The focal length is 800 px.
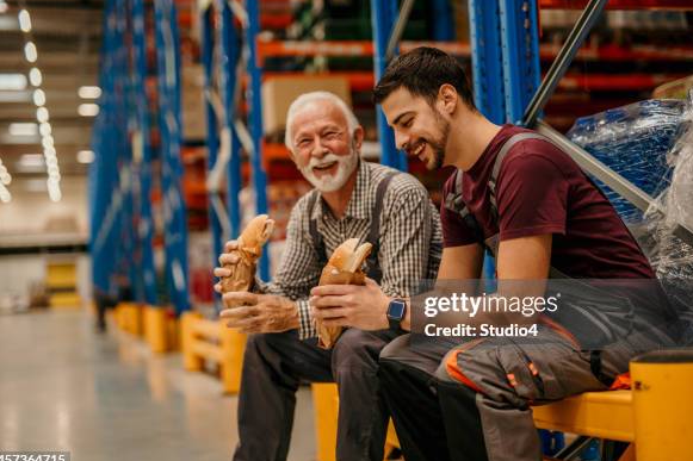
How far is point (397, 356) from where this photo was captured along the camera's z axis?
225cm

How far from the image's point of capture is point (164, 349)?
30.9 ft

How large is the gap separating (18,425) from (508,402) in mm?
3669

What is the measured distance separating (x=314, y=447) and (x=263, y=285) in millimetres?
1153

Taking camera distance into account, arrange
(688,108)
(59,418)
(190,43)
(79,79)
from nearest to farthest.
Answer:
1. (688,108)
2. (59,418)
3. (190,43)
4. (79,79)

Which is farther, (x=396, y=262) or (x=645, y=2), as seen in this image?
(x=645, y=2)

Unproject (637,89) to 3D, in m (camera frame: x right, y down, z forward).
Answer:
(2.32, -1.12, 6.42)

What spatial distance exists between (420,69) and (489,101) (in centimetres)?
110

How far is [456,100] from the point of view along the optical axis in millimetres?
2127

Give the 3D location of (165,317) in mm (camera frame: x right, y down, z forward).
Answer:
(-2150, 1033, 9523)

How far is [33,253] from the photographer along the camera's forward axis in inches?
1518

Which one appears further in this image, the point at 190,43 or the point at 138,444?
the point at 190,43

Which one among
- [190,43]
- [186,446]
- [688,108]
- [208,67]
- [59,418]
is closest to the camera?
[688,108]

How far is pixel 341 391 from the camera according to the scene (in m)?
2.36

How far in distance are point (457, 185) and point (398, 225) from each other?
409 mm

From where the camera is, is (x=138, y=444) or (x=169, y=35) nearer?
(x=138, y=444)

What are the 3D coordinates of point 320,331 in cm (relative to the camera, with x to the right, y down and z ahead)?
(-8, 30, 236)

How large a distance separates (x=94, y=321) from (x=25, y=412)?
1400cm

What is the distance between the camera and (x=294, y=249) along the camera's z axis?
9.94 feet

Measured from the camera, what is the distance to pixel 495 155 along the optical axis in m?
2.04

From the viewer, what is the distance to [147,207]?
1155cm

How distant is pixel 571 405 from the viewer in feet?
6.47

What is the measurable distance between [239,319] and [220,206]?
4821 mm
